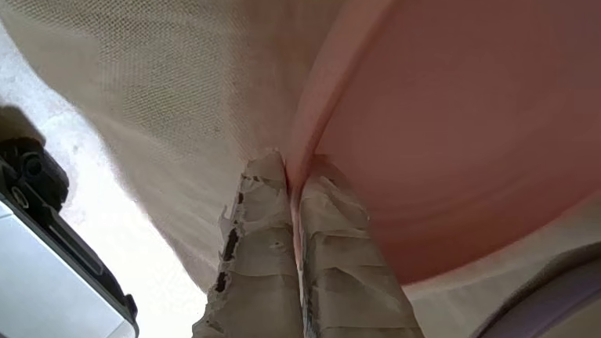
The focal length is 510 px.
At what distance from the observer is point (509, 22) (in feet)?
0.512

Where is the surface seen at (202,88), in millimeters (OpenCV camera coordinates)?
(-27, -22, 138)

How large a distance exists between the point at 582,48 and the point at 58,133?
0.582 m

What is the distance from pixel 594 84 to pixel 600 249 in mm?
136

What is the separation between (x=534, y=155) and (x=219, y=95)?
0.416ft

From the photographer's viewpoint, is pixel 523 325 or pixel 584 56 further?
pixel 523 325

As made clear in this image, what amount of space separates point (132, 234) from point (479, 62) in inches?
25.68

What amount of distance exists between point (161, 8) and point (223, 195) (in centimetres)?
6.6

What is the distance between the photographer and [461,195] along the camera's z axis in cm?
19.6

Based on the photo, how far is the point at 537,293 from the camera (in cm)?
28.3

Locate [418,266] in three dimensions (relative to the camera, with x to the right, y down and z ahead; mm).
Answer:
(44, 37, 194)

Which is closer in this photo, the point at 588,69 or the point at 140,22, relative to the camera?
the point at 140,22

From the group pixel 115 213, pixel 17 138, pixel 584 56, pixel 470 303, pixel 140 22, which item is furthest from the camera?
pixel 115 213

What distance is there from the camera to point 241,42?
134mm

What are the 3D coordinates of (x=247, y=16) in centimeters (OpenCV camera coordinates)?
(-1.4, -3.9, 13.1)

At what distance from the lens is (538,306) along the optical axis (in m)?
0.280

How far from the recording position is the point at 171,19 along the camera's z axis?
0.126 meters

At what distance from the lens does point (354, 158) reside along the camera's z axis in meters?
0.160

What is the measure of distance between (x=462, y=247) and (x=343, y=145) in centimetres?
8.1

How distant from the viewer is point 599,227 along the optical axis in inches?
10.14

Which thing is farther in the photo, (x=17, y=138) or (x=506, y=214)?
(x=17, y=138)

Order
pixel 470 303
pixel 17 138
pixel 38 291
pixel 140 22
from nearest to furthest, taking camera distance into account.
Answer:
pixel 140 22
pixel 470 303
pixel 38 291
pixel 17 138

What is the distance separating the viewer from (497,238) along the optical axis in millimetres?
213
